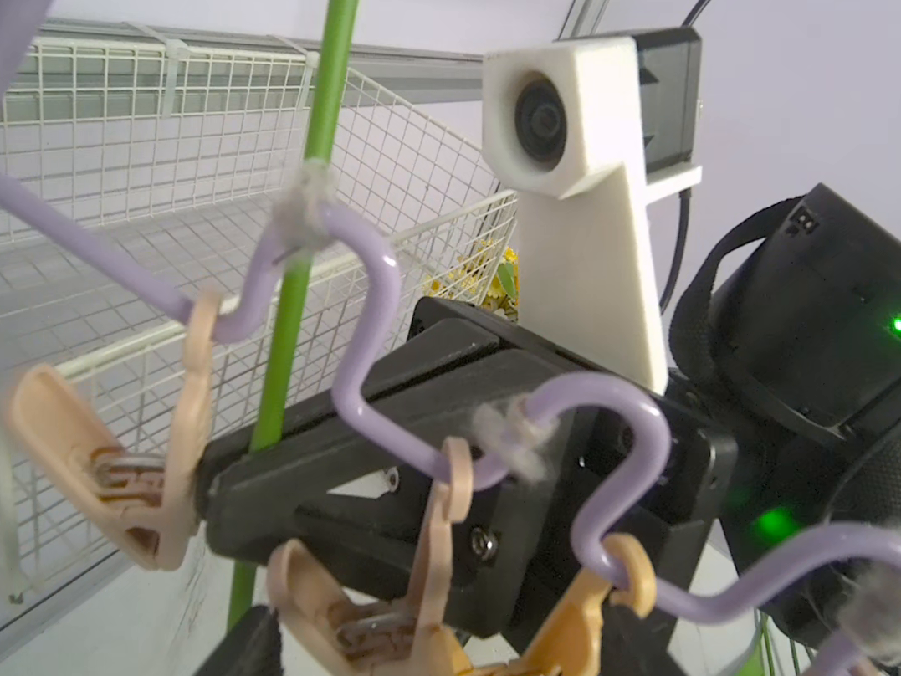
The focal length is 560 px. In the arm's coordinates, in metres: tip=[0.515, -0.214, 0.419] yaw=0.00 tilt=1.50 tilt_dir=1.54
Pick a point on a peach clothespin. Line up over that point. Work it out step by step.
Peach clothespin: pixel (367, 644)
Spot straight below the gripper: (431, 667)
Gap right in the picture ≈ -0.010 m
Gap up in the picture ≈ 0.007 m
Picture right, in the arm's axes = (cos(yaw), sin(yaw)) = (cos(0.00), sin(0.00)) = (1.000, 0.000)
Picture up, in the arm's axes = (-sin(yaw), cos(yaw)) = (0.000, 1.000)
Move = gap right × picture right + gap up × picture up = -0.010 × (1.000, 0.000) + 0.007 × (0.000, 1.000) = (-0.010, 0.007) m
Target = tip + move = (0.515, -0.214) + (-0.010, 0.007) = (0.505, -0.207) m
Distance to move = √((-0.010)² + 0.007²) = 0.012 m
Already lined up (within 0.02 m)? 0.012 < 0.02, so yes
